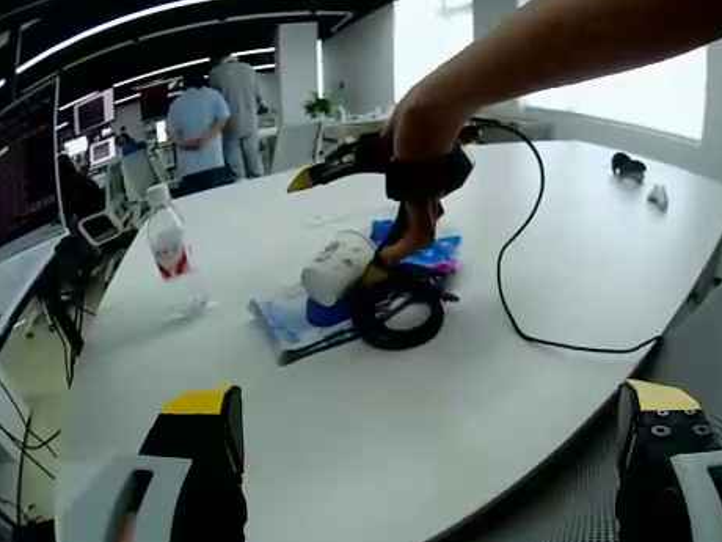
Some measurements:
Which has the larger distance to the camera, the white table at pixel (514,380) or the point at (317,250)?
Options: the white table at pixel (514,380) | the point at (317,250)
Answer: the point at (317,250)
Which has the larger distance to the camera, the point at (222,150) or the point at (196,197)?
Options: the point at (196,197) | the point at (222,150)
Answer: the point at (222,150)
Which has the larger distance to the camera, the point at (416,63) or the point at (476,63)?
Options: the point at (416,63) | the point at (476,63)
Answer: the point at (416,63)
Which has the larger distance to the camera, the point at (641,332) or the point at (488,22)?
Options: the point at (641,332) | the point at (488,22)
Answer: the point at (488,22)
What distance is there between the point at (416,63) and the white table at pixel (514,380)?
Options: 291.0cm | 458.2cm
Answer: 458.2cm
